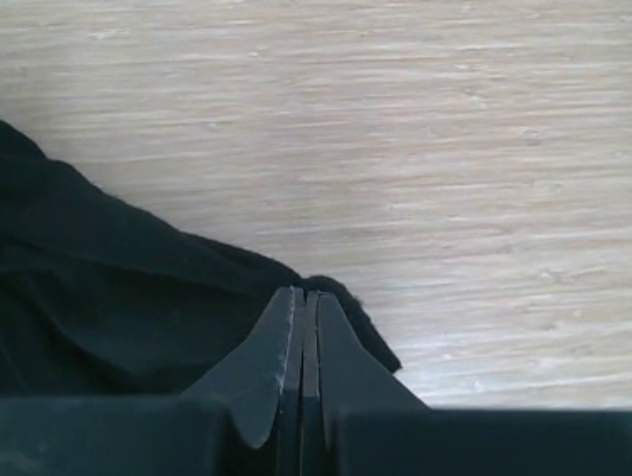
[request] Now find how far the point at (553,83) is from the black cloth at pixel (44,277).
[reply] Approx. 0.358 metres
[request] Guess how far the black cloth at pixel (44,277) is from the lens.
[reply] Approx. 0.388 metres
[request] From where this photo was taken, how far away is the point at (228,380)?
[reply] Approx. 0.091 metres
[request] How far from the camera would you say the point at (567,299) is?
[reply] Approx. 0.427 metres
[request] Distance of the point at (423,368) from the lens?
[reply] Approx. 0.411 metres
